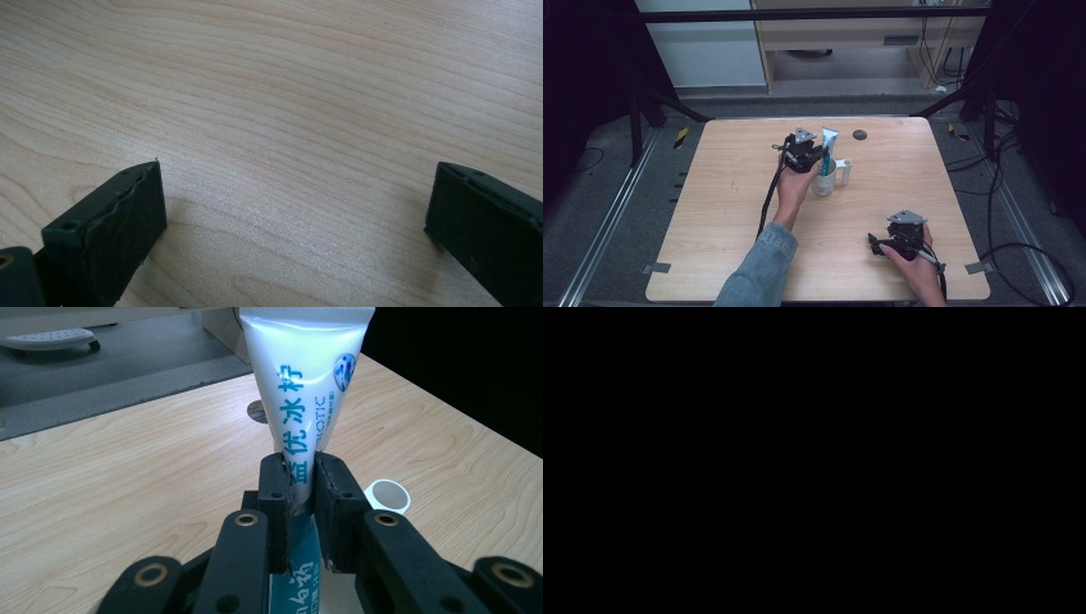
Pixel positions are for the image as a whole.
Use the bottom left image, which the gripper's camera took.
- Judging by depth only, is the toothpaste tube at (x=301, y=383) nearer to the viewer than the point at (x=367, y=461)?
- yes
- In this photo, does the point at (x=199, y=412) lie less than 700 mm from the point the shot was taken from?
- yes
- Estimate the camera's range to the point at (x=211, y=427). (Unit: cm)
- Somewhere near 32.2 cm.
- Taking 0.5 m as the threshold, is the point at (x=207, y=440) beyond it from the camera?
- no
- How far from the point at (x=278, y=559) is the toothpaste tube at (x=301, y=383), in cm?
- It's about 5.6 cm.
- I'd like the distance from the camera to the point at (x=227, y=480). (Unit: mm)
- Around 272 mm.
